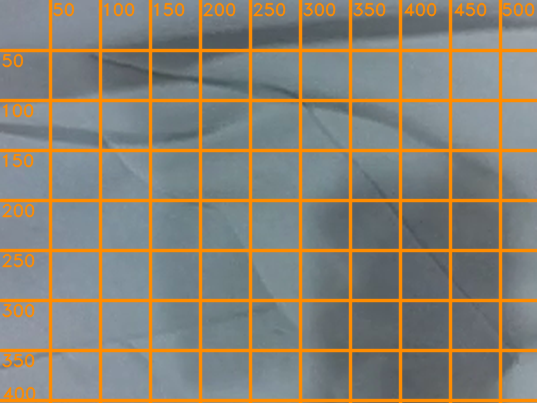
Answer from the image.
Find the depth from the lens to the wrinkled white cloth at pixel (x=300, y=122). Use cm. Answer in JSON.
{"estimate_cm": 14.9}
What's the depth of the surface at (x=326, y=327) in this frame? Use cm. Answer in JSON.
{"estimate_cm": 15.5}
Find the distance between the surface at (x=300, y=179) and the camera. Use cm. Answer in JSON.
{"estimate_cm": 15.1}
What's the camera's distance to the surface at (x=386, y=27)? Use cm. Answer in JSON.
{"estimate_cm": 14.0}
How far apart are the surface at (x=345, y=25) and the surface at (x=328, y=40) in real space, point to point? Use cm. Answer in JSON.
{"estimate_cm": 0.6}
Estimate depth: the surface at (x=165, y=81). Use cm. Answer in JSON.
{"estimate_cm": 14.8}
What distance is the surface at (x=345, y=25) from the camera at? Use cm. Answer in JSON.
{"estimate_cm": 14.0}
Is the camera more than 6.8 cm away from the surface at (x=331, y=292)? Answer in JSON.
{"estimate": true}
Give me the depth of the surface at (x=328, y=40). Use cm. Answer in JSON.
{"estimate_cm": 14.2}
